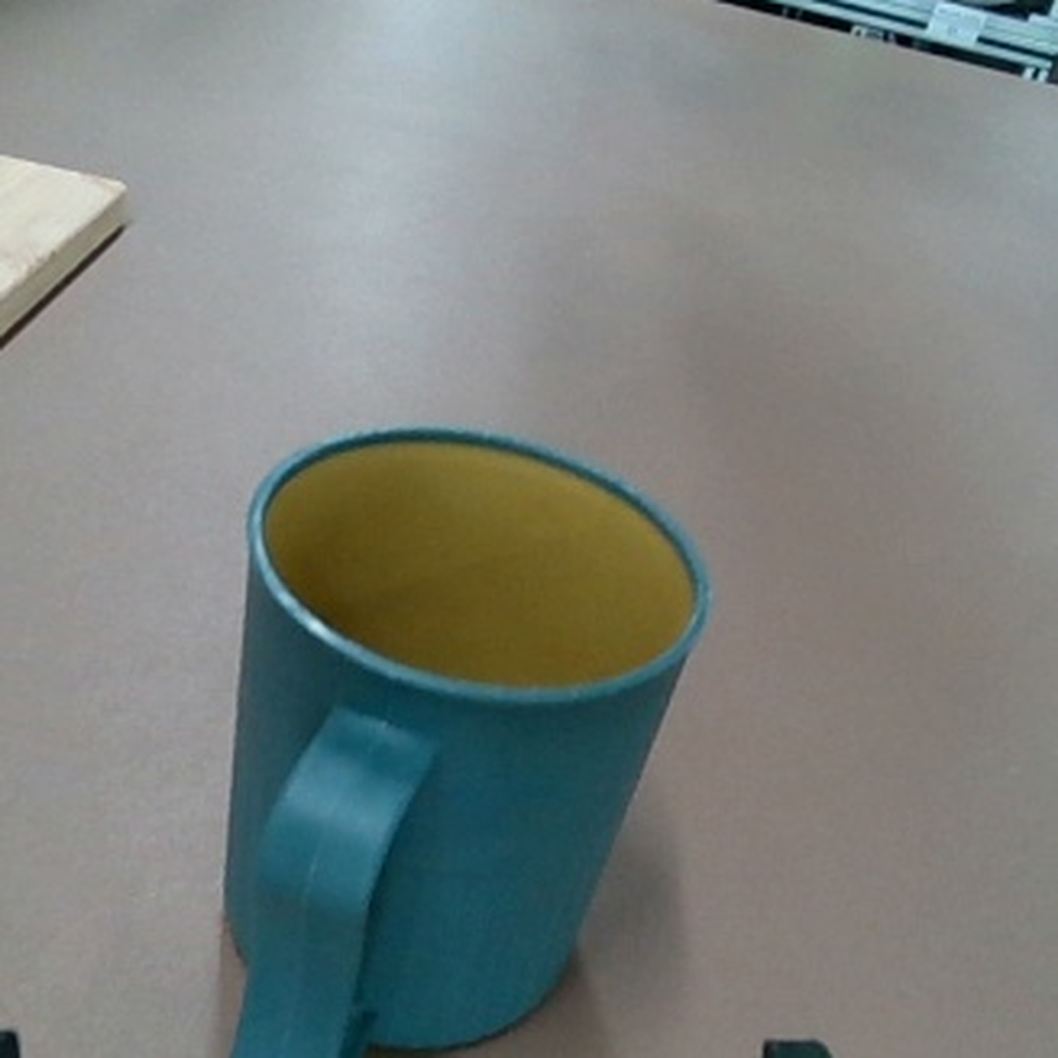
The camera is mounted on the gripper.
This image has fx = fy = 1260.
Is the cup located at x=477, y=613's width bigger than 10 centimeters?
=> no
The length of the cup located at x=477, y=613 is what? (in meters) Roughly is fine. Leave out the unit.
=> 0.12
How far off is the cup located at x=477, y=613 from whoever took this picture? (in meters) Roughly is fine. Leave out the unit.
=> 0.27
